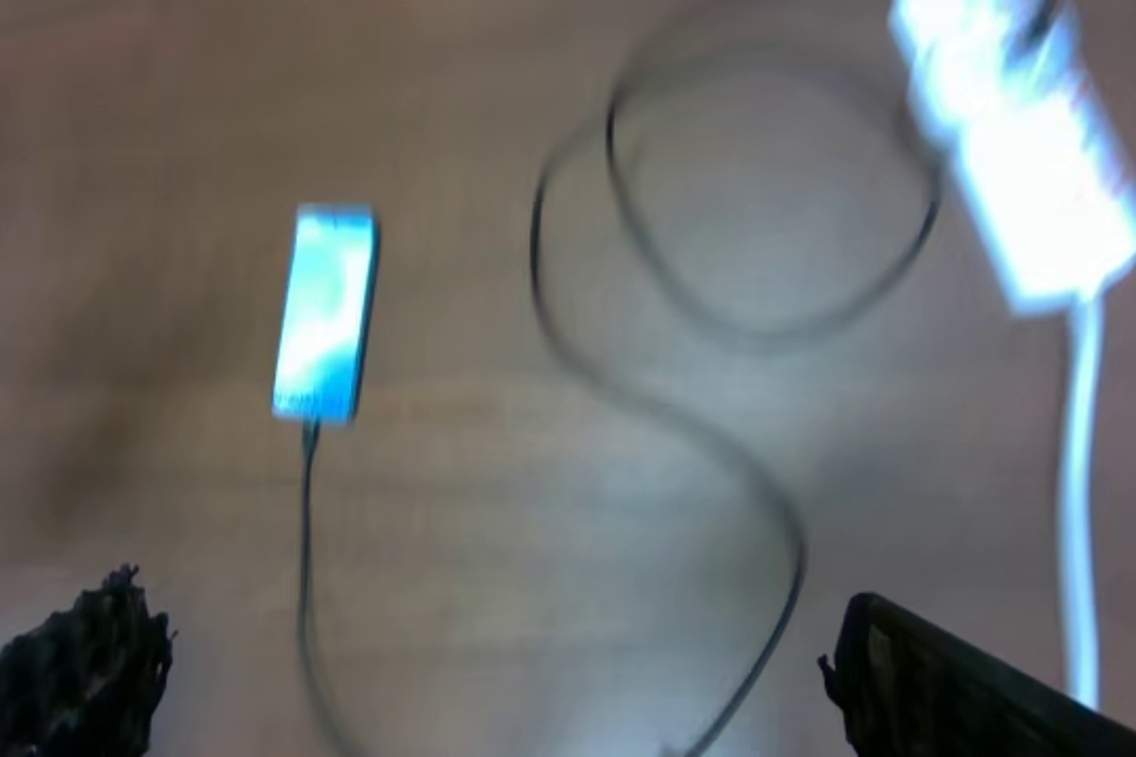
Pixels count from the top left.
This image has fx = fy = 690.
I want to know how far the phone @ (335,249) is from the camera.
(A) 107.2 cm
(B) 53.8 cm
B
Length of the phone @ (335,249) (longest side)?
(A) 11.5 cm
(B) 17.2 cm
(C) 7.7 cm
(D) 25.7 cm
B
